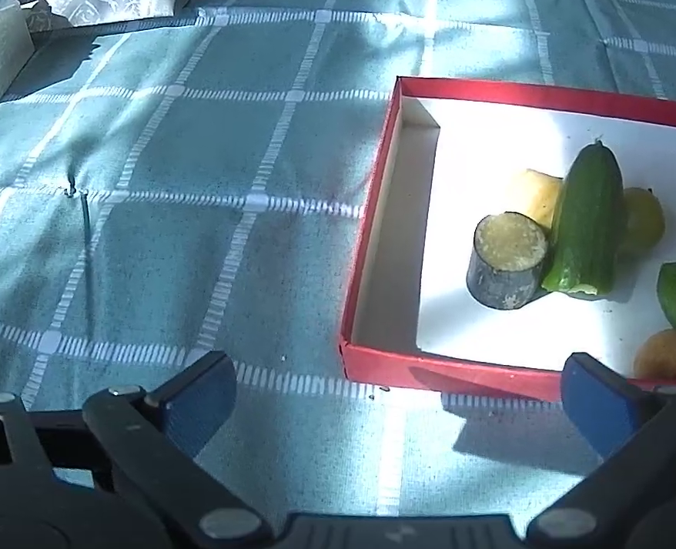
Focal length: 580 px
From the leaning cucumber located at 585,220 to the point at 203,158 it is 225 mm.
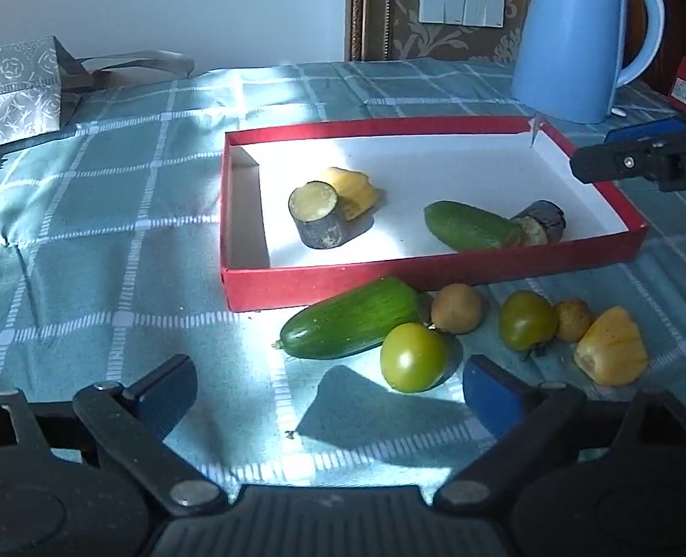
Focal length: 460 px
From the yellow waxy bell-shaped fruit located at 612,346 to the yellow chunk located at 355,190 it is 207 mm.
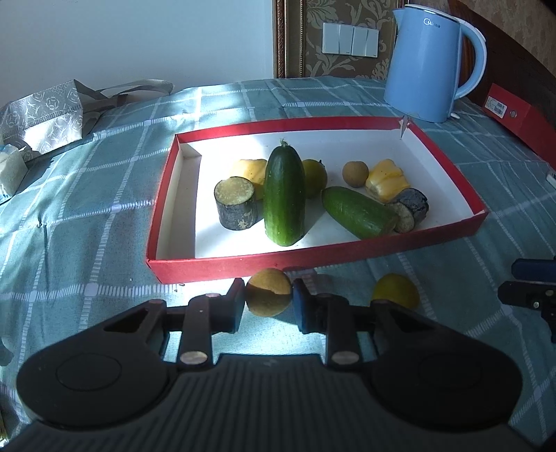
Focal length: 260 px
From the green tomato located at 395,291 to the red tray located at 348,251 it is 48 mm.
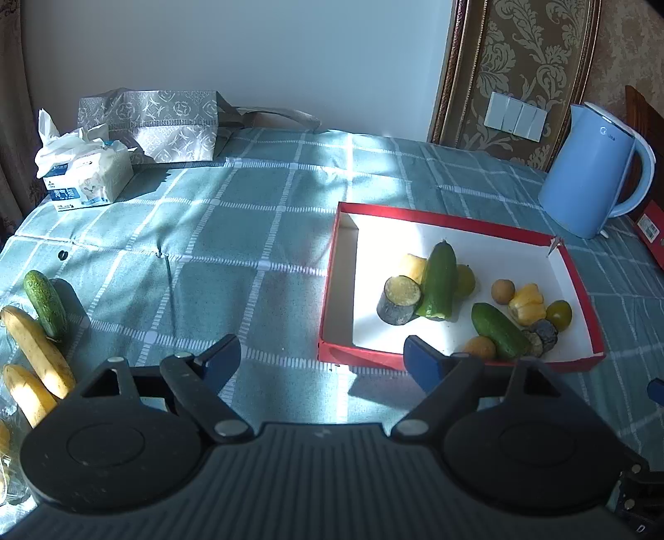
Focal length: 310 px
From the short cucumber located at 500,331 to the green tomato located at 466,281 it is 62 mm.
